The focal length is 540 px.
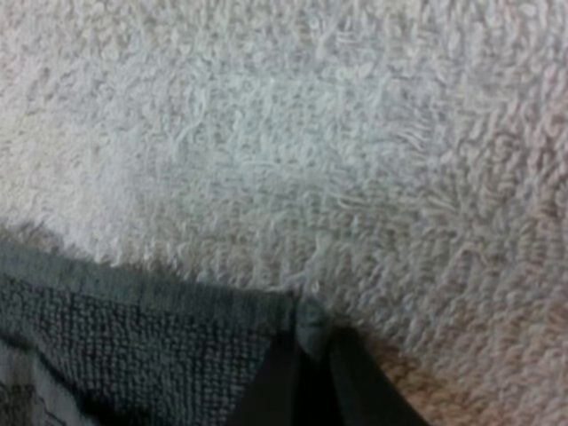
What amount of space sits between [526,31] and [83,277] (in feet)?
0.34

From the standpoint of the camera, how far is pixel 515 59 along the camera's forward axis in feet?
0.28

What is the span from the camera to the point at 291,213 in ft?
0.35

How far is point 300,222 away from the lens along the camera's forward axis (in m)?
0.11

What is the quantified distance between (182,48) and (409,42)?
43mm

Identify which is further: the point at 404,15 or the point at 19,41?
the point at 19,41

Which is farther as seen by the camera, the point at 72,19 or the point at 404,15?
the point at 72,19

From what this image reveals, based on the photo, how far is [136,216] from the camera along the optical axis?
121 mm

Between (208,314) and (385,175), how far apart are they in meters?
0.05

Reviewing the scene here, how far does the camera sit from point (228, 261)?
0.12m

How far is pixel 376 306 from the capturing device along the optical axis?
0.11 m

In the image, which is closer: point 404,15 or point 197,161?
point 404,15

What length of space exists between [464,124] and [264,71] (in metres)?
0.04

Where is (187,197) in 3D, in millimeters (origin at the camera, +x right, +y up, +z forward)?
(-22, 5, 116)

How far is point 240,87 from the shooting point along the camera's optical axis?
0.10m

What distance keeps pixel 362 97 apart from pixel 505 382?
0.06 meters

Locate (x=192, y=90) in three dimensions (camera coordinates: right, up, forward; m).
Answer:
(-0.019, 0.026, 0.107)

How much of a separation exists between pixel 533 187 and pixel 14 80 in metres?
0.11

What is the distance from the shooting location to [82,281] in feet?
0.41

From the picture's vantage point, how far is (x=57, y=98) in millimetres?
121

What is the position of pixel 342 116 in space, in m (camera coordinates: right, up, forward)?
(0.009, 0.019, 0.098)
